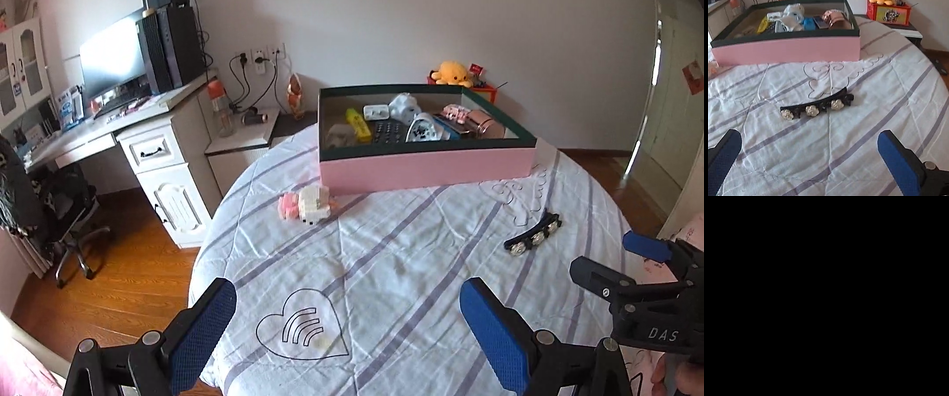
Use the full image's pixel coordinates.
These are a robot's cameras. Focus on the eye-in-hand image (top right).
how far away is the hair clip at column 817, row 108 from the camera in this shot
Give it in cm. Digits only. 20
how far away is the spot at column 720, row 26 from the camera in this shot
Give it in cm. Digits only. 89
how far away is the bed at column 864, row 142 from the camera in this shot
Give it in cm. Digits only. 17
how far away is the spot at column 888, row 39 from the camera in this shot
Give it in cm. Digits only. 32
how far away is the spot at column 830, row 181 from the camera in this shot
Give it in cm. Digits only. 14
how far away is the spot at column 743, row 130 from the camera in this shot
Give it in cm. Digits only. 18
